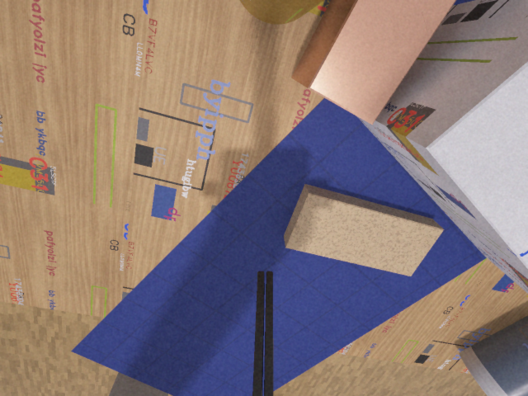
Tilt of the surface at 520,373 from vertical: 31 deg
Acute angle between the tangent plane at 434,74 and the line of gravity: 0 deg
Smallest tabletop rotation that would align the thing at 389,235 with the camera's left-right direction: 17 deg
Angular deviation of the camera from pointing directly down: 27 deg
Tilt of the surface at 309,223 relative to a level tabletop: 0 deg
